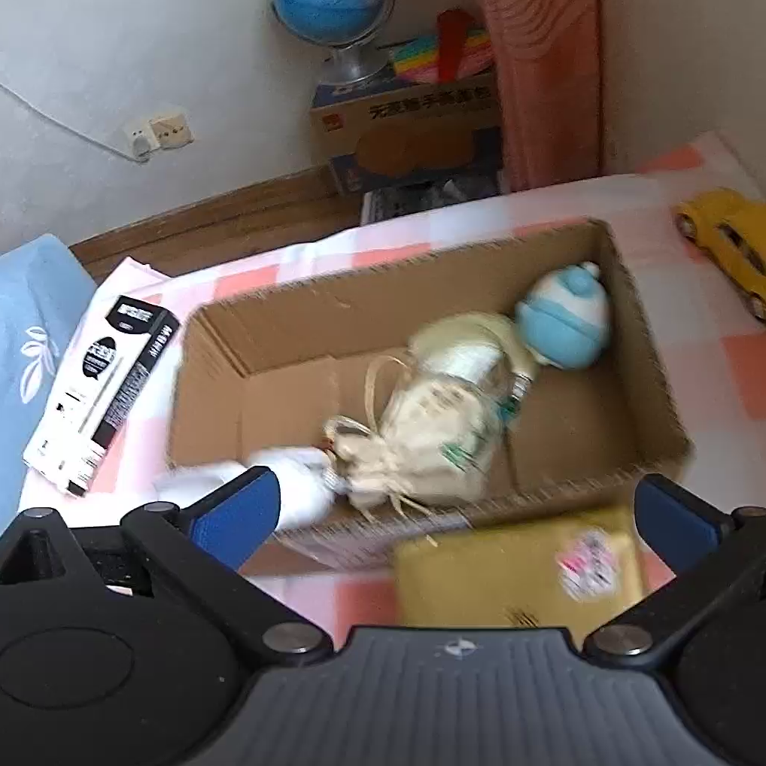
If I add a logo on one half, which half keeps it off the blue plush, right or left?
left
Which side of the image has the blue plush in it, left or right?
right
If the cardboard box located at (659, 387) gets towed away from the middle of the image, which side goes first, left or right?
right
Would the cardboard box located at (659, 387) appear on the left or right if this photo were shown unmirrored?
right
